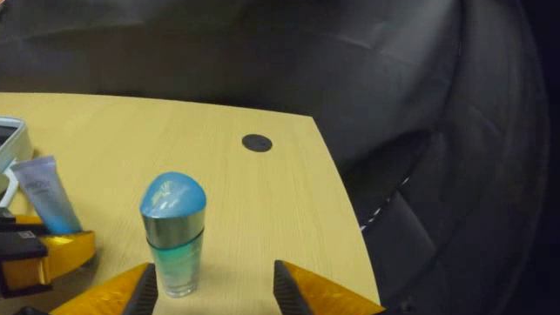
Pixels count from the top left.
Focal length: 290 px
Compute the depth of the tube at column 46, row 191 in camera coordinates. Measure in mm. Maybe 162 millimeters.
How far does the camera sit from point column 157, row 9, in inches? Approximately 17.5 inches.
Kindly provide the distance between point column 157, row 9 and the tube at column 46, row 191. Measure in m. Estimated: 0.480 meters.
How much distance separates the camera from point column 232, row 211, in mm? Close to 365 millimeters.
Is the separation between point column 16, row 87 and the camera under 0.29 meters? No
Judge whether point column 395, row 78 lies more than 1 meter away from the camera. No
